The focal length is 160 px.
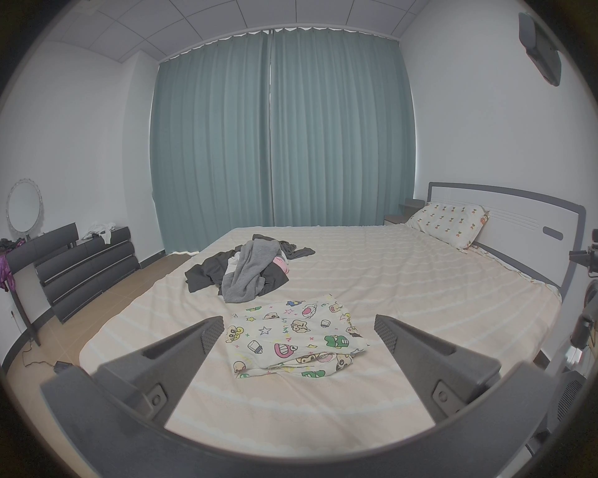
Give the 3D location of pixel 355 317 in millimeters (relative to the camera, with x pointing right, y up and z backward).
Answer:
(162, -223, -413)

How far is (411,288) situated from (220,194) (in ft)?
6.153

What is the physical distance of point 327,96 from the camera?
1.346 meters

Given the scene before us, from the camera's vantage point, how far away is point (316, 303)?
439 millimetres

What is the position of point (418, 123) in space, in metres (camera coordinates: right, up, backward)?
(1.374, 1.323, -1.324)

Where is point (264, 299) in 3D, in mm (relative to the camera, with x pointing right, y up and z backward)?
(-112, -202, -506)

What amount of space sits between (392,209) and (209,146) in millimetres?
2248

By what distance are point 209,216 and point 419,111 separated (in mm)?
2754

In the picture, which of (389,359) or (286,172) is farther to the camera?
(286,172)

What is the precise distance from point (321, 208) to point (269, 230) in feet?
2.184

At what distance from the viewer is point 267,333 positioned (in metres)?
0.324

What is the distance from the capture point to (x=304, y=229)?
1365 mm

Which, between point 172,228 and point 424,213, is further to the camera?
point 172,228

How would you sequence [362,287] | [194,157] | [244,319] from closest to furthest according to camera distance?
[244,319] → [362,287] → [194,157]

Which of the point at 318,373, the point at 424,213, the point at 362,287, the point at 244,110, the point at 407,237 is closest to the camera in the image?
the point at 318,373

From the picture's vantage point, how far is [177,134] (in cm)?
144.8

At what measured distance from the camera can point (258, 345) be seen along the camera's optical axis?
29.3 centimetres

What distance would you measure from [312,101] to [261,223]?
4.716ft

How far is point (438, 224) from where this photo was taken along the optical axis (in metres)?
1.009

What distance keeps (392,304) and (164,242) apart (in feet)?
8.470

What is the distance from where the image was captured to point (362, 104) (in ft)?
4.458

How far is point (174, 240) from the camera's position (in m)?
1.854

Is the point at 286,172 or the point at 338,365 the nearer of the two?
the point at 338,365
